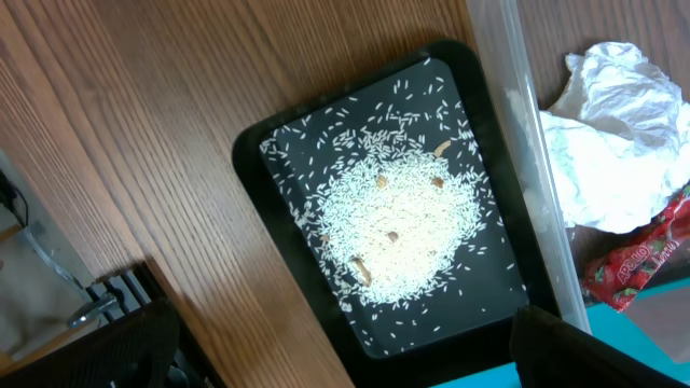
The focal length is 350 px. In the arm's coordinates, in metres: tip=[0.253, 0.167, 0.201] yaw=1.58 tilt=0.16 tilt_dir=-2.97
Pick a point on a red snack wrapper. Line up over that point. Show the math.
Red snack wrapper: at (619, 273)
Where the gripper would land: (351, 163)
Offset right in the picture ≈ 0.211 m
Offset up in the picture ≈ -0.074 m
Picture right, in the arm's axes = (cos(yaw), sin(yaw)) = (cos(1.58), sin(1.58)) = (-0.009, 1.000)
Picture up, in the arm's axes = (-sin(yaw), cos(yaw)) = (-1.000, -0.009)
Move = offset right * picture right + offset up * picture up = 0.211 * (-0.009, 1.000) + (-0.074) * (-1.000, -0.009) = (0.072, 0.212) m
New position = tip + move = (0.253, 0.167) + (0.072, 0.212) = (0.325, 0.379) m
Distance to move = sqrt(0.072^2 + 0.212^2) = 0.224 m
Lined up before moving (within 0.02 m)? 0.224 >= 0.02, so no
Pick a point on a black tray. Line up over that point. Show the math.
Black tray: at (456, 355)
Where the gripper would land: (351, 163)
Offset right in the picture ≈ 0.103 m
Offset up in the picture ≈ -0.181 m
Picture right, in the arm's axes = (cos(yaw), sin(yaw)) = (cos(1.58), sin(1.58)) = (-0.009, 1.000)
Picture up, in the arm's axes = (-sin(yaw), cos(yaw)) = (-1.000, -0.009)
Move = offset right * picture right + offset up * picture up = 0.103 * (-0.009, 1.000) + (-0.181) * (-1.000, -0.009) = (0.180, 0.105) m
New position = tip + move = (0.253, 0.167) + (0.180, 0.105) = (0.433, 0.272) m
Distance to move = sqrt(0.180^2 + 0.105^2) = 0.208 m
Lined up before moving (within 0.02 m)? 0.208 >= 0.02, so no
